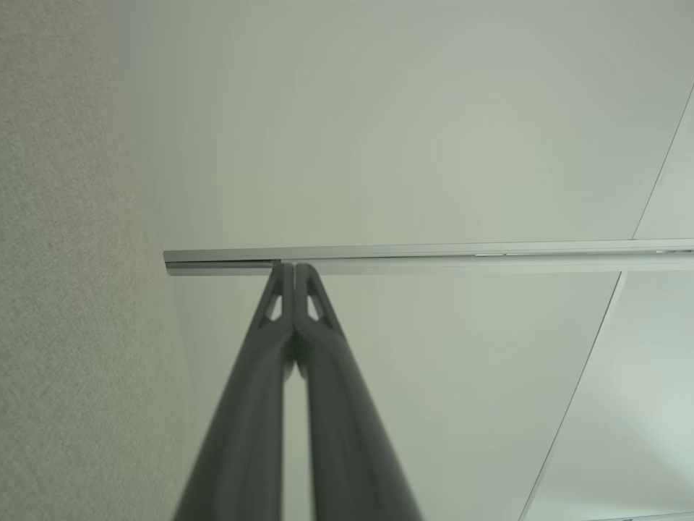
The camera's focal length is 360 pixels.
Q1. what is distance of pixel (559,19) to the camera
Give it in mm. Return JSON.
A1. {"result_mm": 581}

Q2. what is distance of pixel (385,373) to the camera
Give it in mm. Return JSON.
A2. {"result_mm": 879}

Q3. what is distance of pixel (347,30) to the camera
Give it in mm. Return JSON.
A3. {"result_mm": 558}

